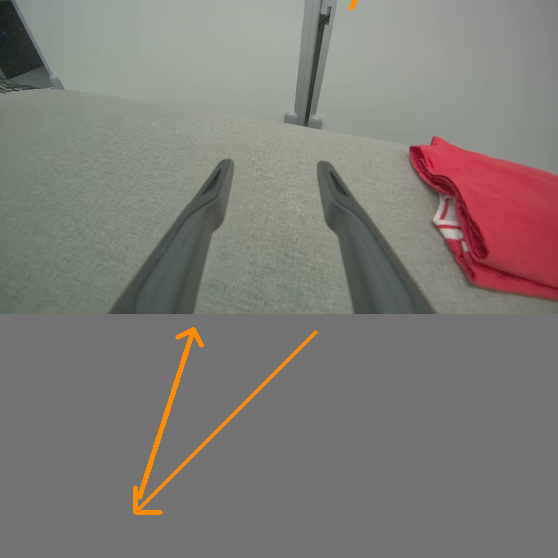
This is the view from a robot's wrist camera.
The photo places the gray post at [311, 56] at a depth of 0.507 m.
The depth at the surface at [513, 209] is 0.168 m.
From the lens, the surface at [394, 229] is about 0.177 m away.
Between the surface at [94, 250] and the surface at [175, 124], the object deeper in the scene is the surface at [175, 124].
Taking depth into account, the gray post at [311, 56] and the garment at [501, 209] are 0.453 m apart.
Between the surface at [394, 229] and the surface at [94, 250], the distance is 0.234 m.
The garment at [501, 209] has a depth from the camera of 0.167 m.
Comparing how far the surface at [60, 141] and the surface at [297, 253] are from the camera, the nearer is the surface at [297, 253].
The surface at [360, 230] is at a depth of 0.069 m.
